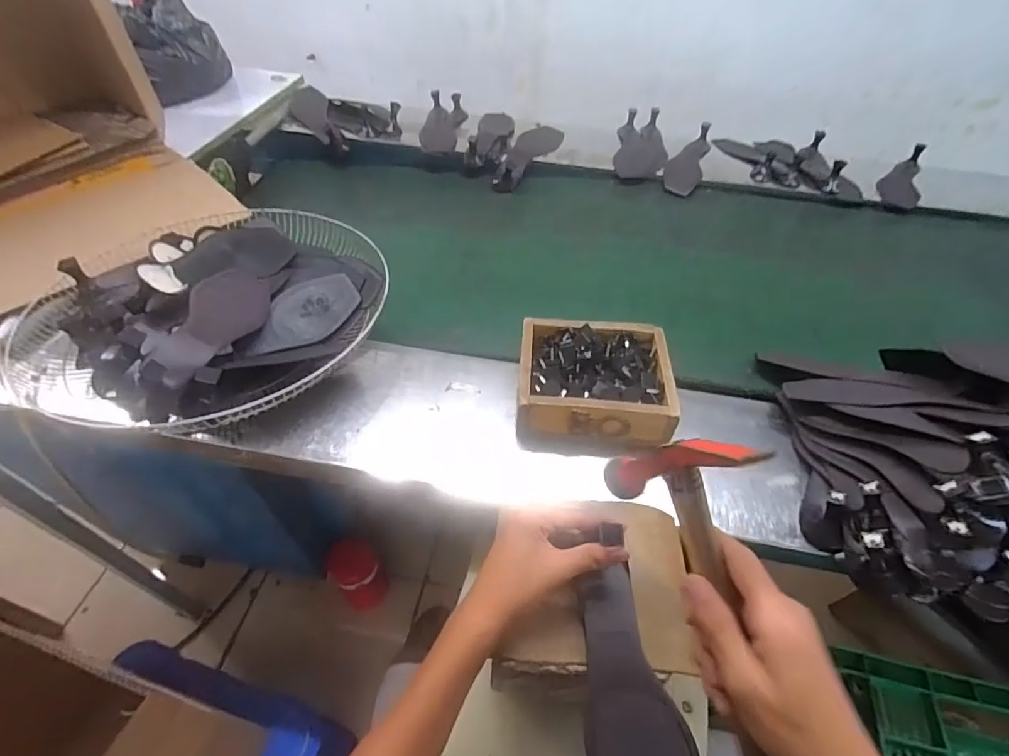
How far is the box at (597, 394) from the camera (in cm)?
60.7
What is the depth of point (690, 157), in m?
1.031
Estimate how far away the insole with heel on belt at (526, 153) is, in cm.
104.8
